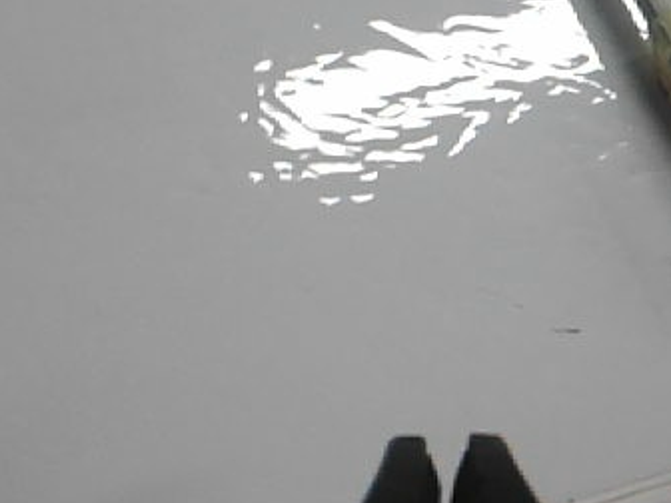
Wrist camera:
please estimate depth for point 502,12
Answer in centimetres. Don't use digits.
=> Thirty-one centimetres
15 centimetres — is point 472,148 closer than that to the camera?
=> No
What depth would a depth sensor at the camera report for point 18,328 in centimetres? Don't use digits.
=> Twenty-eight centimetres
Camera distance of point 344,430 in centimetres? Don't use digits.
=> Twenty-seven centimetres
